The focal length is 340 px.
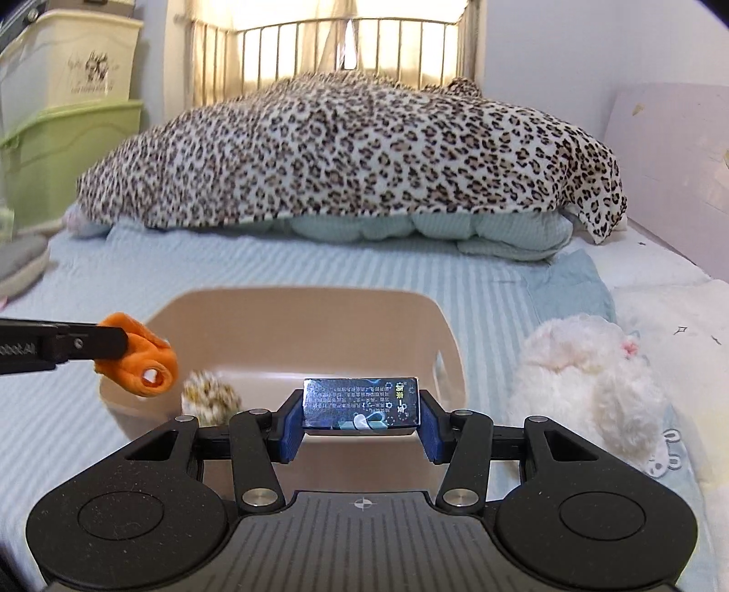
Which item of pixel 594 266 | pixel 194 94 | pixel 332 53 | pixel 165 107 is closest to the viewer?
pixel 594 266

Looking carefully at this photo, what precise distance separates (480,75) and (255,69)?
1.347m

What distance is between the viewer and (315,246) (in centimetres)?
74.7

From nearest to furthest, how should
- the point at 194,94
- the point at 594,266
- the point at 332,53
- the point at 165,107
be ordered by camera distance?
the point at 594,266
the point at 165,107
the point at 194,94
the point at 332,53

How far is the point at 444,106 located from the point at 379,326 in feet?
1.831

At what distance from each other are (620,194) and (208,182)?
984 mm

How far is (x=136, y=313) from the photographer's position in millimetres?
490

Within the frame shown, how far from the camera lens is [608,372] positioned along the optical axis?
0.755 ft

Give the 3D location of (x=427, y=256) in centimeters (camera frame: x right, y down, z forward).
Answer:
(13.8, -13.8, 72.9)

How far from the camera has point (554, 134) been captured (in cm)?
55.6

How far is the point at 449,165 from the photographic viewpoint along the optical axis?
626 millimetres

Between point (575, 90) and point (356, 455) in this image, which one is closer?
point (356, 455)

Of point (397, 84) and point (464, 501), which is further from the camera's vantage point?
point (397, 84)

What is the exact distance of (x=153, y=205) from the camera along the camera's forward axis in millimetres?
765

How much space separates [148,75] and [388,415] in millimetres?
1849

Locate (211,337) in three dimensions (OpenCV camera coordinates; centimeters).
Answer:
(-18.6, 2.2, 38.6)

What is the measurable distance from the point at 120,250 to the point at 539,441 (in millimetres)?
973

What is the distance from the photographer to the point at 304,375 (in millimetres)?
404

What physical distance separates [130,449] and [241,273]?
0.610 m

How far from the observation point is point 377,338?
382 millimetres

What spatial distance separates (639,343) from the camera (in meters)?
0.410

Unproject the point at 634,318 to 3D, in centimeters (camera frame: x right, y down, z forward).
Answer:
(45.9, -0.1, 44.4)

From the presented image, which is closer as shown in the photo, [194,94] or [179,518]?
[179,518]
